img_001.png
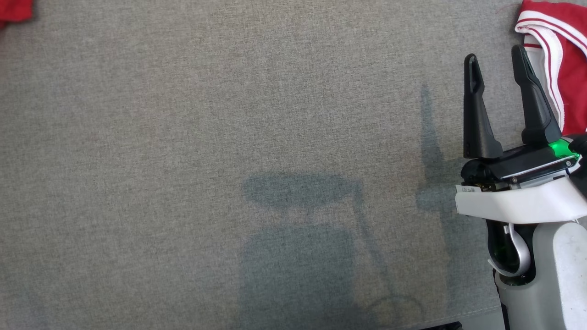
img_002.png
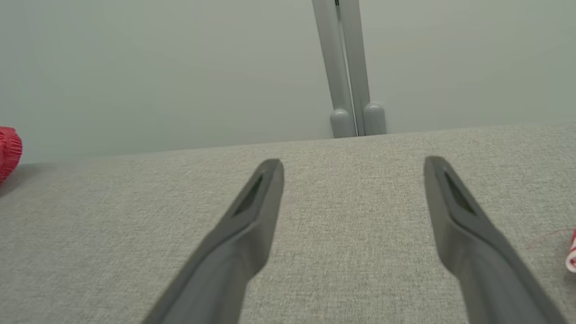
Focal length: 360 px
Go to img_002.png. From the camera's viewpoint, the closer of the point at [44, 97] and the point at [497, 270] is the point at [497, 270].
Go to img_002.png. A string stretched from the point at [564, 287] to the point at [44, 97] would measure 0.774 metres.
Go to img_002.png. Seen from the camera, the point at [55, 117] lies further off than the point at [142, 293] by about 0.464 metres.
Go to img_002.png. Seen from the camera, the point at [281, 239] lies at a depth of 0.232 metres.
